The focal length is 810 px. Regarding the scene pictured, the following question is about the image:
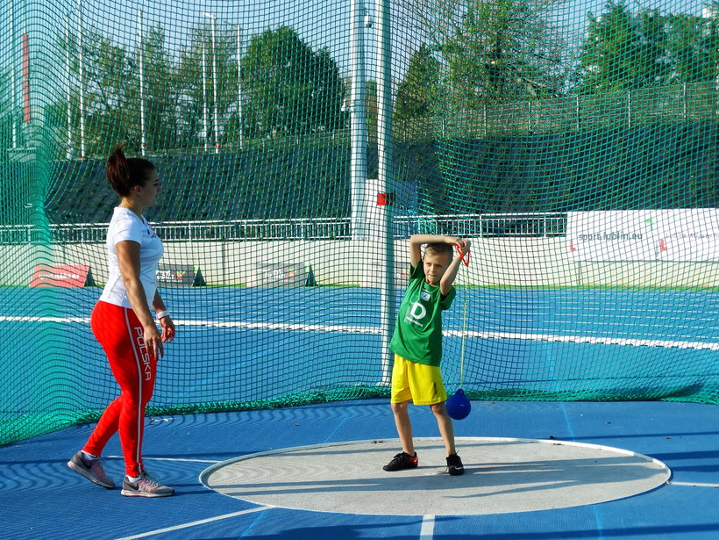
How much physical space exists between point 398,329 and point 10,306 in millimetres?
4561

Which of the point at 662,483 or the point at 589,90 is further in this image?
the point at 589,90

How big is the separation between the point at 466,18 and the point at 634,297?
8036mm

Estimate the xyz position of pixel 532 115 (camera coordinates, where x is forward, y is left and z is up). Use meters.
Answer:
(8.21, -1.76, 1.56)

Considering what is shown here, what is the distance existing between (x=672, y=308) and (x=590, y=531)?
10.3 metres

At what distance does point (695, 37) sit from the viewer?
774 centimetres

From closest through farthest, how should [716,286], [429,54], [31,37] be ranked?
[31,37], [429,54], [716,286]

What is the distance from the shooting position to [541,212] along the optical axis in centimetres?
992

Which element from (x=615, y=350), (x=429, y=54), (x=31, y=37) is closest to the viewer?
(x=31, y=37)

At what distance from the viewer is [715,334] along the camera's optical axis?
11437mm

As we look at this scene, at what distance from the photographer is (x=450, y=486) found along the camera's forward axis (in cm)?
459

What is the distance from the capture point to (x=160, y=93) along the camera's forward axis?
772 cm

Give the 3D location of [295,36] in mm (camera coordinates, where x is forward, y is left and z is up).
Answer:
(7783, 612, 2245)

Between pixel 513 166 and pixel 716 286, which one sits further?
pixel 716 286

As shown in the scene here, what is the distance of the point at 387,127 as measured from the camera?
7.76 metres

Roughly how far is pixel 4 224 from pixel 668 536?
5.19 meters

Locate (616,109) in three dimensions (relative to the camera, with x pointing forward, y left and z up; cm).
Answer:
(806, -256, 160)

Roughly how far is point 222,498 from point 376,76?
4.57 metres

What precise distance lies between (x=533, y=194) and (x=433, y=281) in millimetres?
4320

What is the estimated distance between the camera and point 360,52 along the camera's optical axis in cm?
766

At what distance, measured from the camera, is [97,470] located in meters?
4.69

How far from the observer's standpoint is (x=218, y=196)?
1106 centimetres
